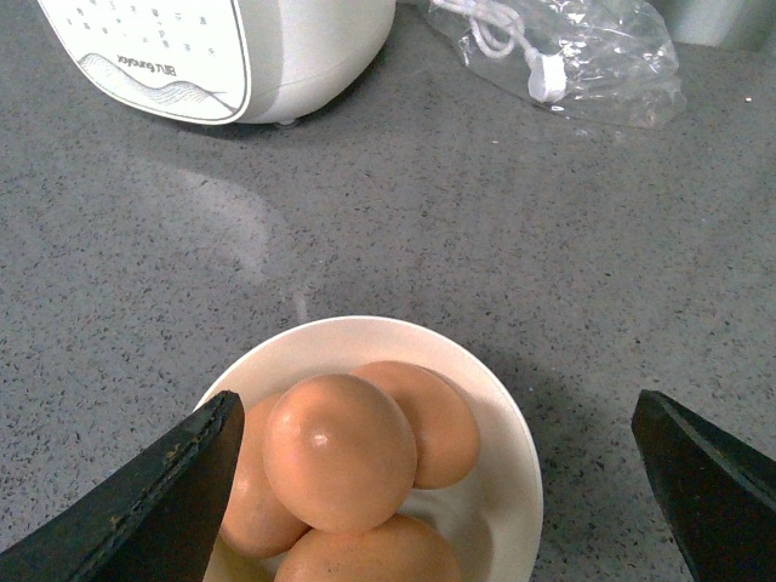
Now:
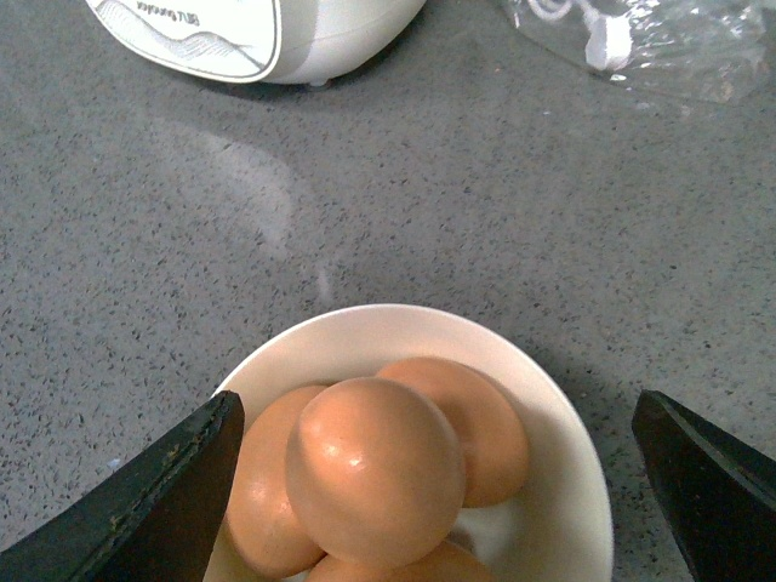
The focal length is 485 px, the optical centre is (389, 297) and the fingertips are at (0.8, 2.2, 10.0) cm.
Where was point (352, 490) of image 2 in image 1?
[318, 464]
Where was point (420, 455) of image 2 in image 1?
[374, 433]
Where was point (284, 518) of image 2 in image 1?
[265, 501]
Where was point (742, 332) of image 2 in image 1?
[667, 328]
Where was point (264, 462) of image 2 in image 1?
[248, 454]
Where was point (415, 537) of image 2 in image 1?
[374, 503]
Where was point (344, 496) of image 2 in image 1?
[313, 469]
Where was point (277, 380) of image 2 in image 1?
[256, 387]
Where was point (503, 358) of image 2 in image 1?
[455, 359]
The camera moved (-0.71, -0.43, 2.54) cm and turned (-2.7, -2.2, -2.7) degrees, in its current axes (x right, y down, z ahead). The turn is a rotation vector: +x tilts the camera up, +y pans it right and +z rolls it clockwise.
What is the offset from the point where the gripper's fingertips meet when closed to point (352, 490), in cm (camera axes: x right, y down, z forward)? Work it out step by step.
Same point in image 1: (318, 464)
Lens distortion: small
With the camera's turn undone = (318, 464) rotated by (2.7, 2.2, 2.7) degrees = (331, 435)
Parallax in y = 435 - 490 = -55 px
Pixels from centre = 435 - 297 = 138 px
Depth = (focal length * move down - pixels from centre * move ahead) / parallax = (485 * (-0.43) - 138 * 2.54) / (-55) = (-208.55 - 350.52) / (-55) = -559.07 / (-55) = 10.2 cm
Right of the camera = (x - centre x) * depth / focal length = (352 - 389) * 10.2 / 485 = -0.8 cm
Down from the camera = (y - centre y) * depth / focal length = (490 - 297) * 10.2 / 485 = 4.1 cm
Offset = (right, down, depth) - fingertips = (-0.8, 4.1, 10.2) - (0.8, 2.2, 10.0) = (-1.6, 1.9, 0.2) cm
Is that point where the fingertips would close? maybe
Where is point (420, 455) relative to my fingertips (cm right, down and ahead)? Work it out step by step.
Same point in image 1: (374, 433)
Lens distortion: small
With the camera's turn undone = (374, 433) rotated by (2.7, 2.2, 2.7) degrees = (387, 408)
Parallax in y = 408 - 455 = -47 px
Pixels from centre = 408 - 297 = 111 px
Depth = (focal length * move down - pixels from centre * move ahead) / parallax = (485 * (-0.43) - 111 * 2.54) / (-47) = (-208.55 - 281.94) / (-47) = -490.49 / (-47) = 10.4 cm
Right of the camera = (x - centre x) * depth / focal length = (420 - 389) * 10.4 / 485 = 0.7 cm
Down from the camera = (y - centre y) * depth / focal length = (455 - 297) * 10.4 / 485 = 3.4 cm
Offset = (right, down, depth) - fingertips = (0.7, 3.4, 10.4) - (0.8, 2.2, 10.0) = (-0.1, 1.2, 0.4) cm
Is that point where the fingertips would close? maybe
